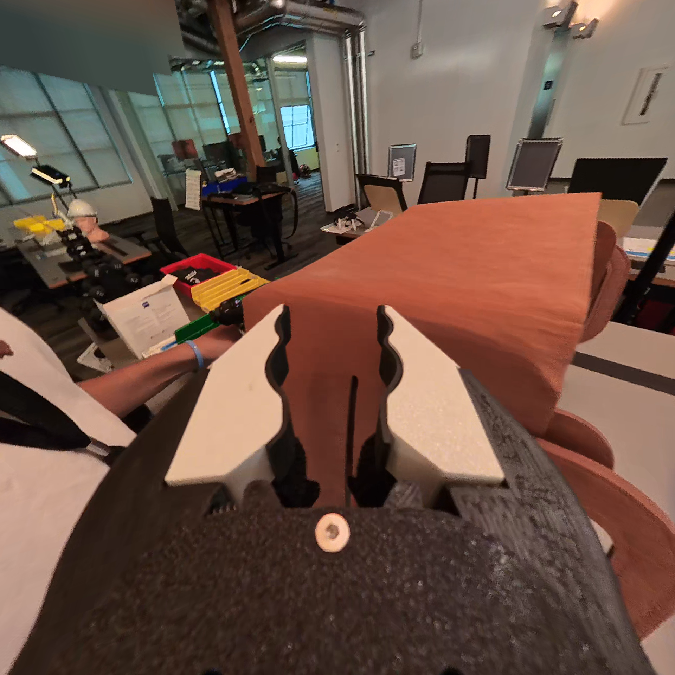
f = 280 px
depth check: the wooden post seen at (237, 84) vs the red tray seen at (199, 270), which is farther the wooden post
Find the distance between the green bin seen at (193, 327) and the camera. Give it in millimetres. 605 millimetres
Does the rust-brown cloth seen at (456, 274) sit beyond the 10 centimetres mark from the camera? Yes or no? yes
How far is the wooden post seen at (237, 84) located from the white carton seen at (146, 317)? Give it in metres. 4.190 metres
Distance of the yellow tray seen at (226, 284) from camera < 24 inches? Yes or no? no
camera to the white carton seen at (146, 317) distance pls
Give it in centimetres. 111.8 centimetres
